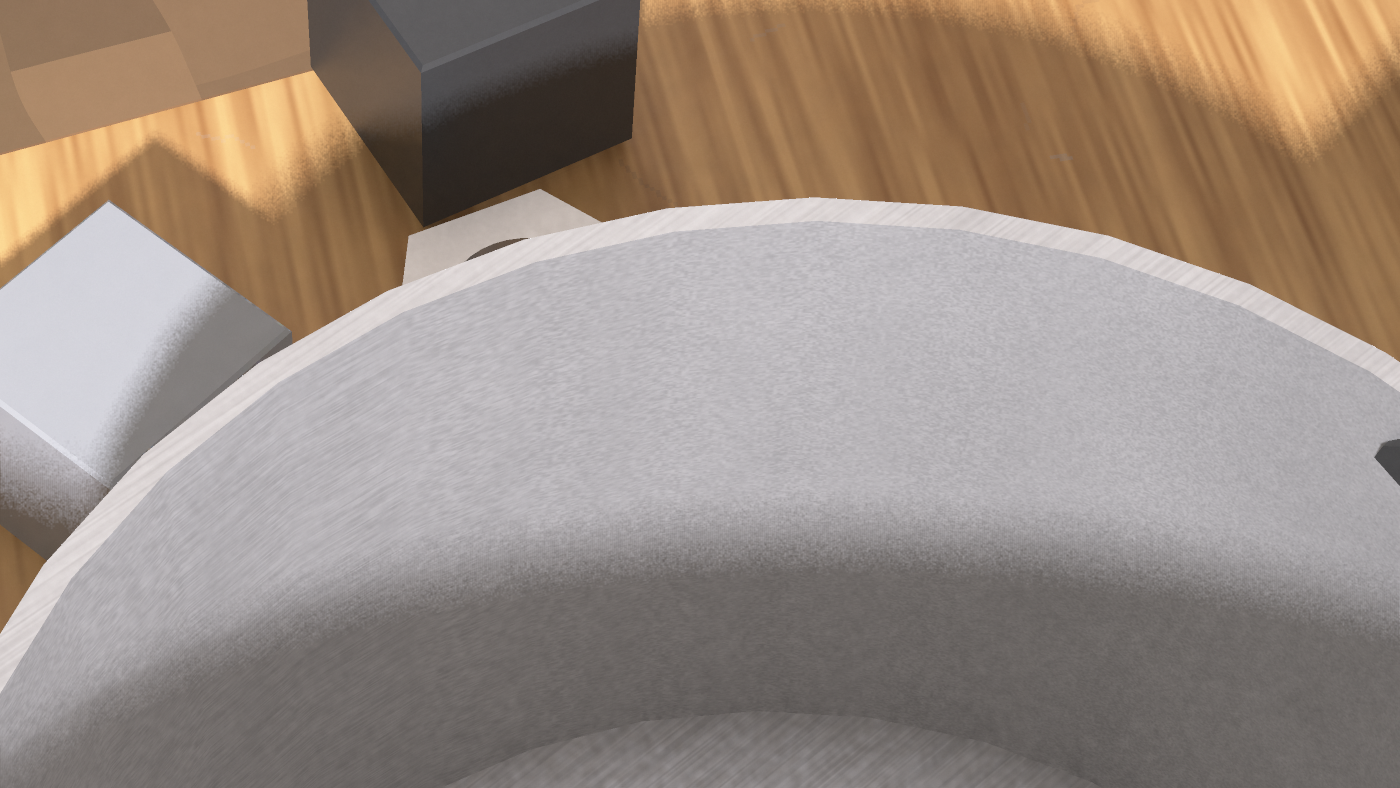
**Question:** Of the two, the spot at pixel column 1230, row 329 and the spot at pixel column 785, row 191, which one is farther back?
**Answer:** The spot at pixel column 785, row 191.

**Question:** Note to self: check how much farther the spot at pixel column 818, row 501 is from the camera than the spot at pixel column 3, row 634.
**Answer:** 7.1 centimeters.

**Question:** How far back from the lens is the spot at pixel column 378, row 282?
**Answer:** 45.2 centimeters.

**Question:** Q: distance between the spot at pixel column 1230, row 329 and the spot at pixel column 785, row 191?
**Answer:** 13.3 centimeters.

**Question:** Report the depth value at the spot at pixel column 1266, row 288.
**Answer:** 46.0 centimeters.

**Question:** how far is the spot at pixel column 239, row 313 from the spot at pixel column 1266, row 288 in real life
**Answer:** 14.0 centimeters.

